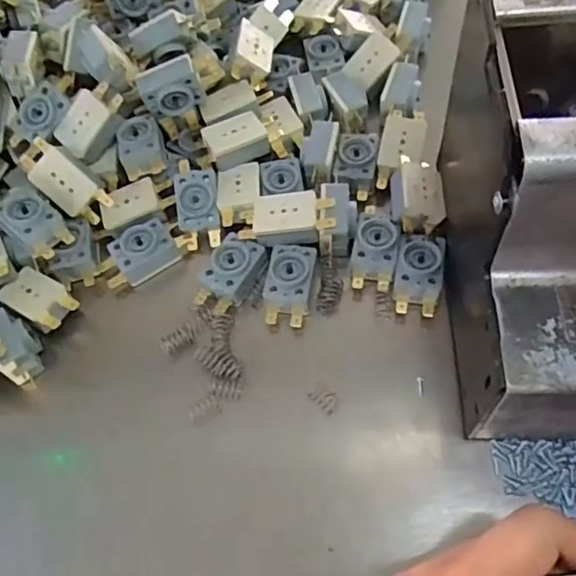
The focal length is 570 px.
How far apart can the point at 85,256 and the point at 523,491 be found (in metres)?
0.278

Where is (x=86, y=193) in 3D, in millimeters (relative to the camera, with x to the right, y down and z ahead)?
(-127, -60, 361)

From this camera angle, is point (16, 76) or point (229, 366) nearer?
point (229, 366)

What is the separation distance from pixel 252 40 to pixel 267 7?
0.148 feet

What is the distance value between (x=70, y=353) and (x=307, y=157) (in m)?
0.193

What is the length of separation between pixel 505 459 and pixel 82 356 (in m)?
0.249

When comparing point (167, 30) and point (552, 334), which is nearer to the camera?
point (552, 334)

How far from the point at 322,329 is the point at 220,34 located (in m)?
0.234

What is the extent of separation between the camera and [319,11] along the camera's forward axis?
431mm

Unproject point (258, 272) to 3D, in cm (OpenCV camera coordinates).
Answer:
(-1.8, -0.9, 34.7)

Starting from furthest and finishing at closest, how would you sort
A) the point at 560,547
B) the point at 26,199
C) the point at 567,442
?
1. the point at 26,199
2. the point at 567,442
3. the point at 560,547

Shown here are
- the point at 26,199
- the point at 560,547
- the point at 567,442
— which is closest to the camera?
the point at 560,547

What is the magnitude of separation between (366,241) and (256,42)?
0.169m

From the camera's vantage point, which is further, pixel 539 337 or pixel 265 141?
pixel 265 141

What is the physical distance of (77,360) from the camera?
0.354 m

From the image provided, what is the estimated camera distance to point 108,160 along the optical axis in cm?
38.2

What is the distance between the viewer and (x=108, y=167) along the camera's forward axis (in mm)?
382

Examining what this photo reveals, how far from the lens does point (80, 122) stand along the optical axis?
36.4 centimetres

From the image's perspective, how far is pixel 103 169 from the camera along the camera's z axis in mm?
381

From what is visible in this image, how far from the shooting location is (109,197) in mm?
366

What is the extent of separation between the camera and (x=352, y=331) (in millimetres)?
338

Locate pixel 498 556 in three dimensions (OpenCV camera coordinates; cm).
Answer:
(7.6, 9.7, 20.8)

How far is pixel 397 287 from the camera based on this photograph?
0.327m
